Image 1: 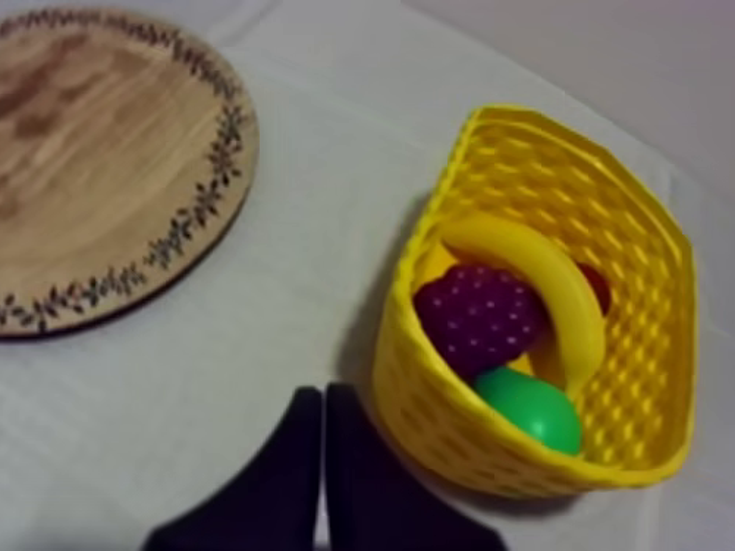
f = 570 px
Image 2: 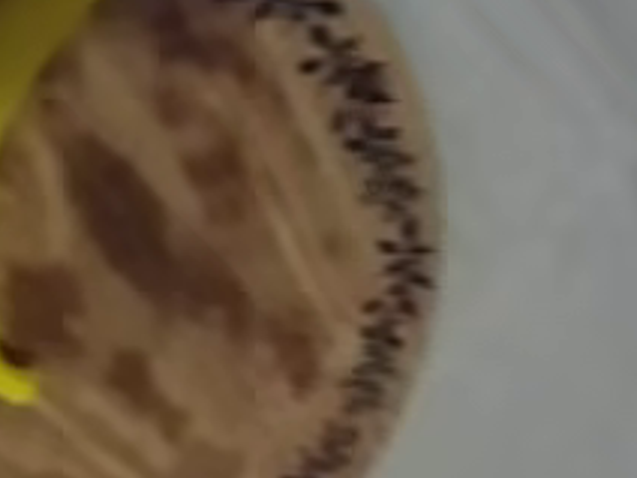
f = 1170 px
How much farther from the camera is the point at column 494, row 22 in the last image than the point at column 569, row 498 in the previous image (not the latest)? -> 74 millimetres
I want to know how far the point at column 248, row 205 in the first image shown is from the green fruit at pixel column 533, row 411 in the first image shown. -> 215 millimetres
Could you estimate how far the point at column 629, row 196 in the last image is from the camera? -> 457 millimetres
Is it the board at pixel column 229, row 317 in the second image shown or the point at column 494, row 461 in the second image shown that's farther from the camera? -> the point at column 494, row 461 in the second image shown
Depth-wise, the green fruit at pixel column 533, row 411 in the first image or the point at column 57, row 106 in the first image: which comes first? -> the green fruit at pixel column 533, row 411 in the first image
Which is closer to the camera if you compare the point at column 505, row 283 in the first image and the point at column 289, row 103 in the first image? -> the point at column 505, row 283 in the first image
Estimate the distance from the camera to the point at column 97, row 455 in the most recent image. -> 376 millimetres
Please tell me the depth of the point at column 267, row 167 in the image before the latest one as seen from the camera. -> 383 millimetres
